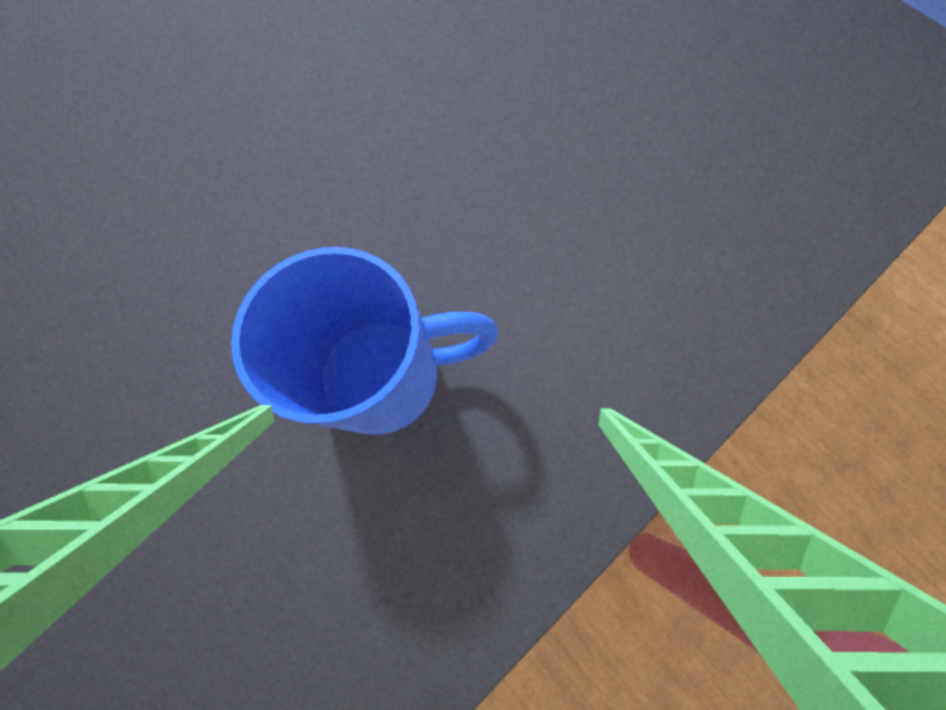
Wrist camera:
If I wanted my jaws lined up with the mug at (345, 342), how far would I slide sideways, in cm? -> 7.0 left
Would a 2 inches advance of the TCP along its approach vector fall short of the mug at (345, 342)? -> yes
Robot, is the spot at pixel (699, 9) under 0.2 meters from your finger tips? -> no
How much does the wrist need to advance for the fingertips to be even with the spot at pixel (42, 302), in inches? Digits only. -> 5.4
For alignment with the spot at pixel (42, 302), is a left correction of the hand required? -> yes
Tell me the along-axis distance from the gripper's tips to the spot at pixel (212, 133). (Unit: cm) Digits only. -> 21.2
